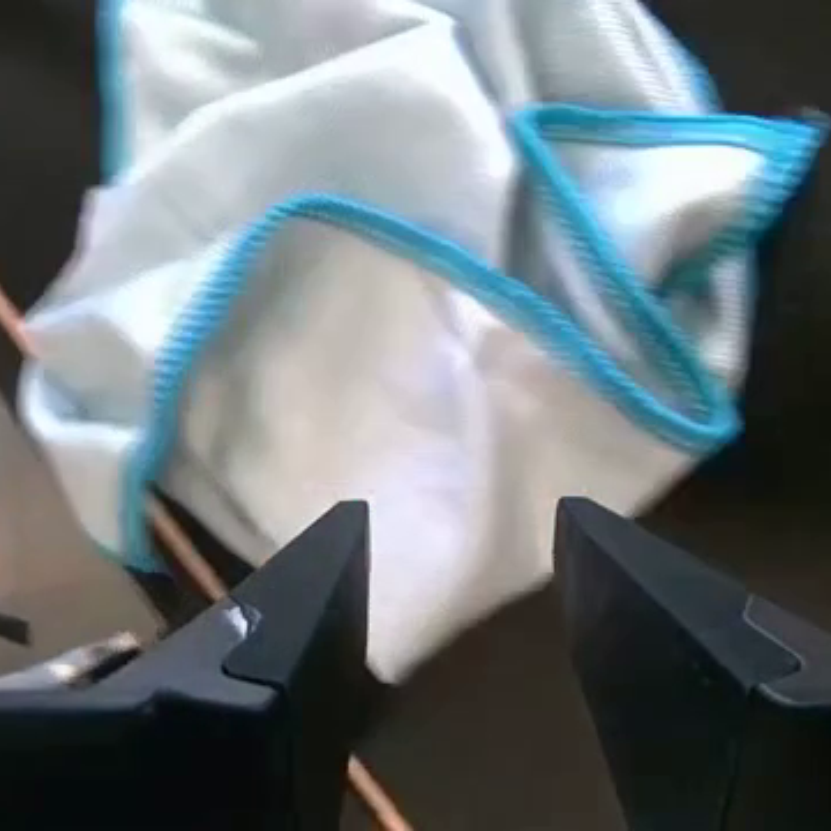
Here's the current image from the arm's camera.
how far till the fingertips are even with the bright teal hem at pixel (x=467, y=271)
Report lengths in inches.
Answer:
About 2 in, forward only.
